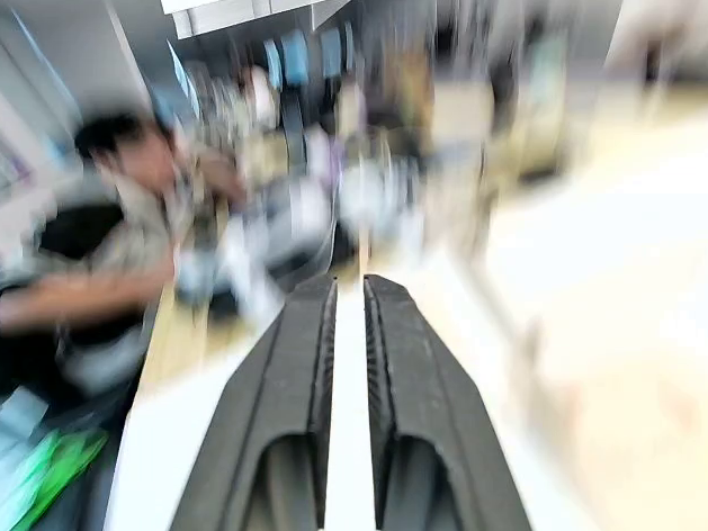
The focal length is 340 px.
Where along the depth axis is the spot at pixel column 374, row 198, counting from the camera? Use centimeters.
The spot at pixel column 374, row 198 sits about 62.5 centimeters away.

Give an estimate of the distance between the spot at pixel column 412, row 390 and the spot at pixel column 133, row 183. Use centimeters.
105.7 centimeters

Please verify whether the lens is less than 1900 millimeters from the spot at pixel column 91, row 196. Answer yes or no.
Yes.

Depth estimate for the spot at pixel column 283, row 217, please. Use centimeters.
It's roughly 57.7 centimeters from the lens.

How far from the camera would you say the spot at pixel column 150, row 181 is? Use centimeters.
Its depth is about 93.3 centimeters.

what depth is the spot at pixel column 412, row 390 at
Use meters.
Depth: 0.057 meters.

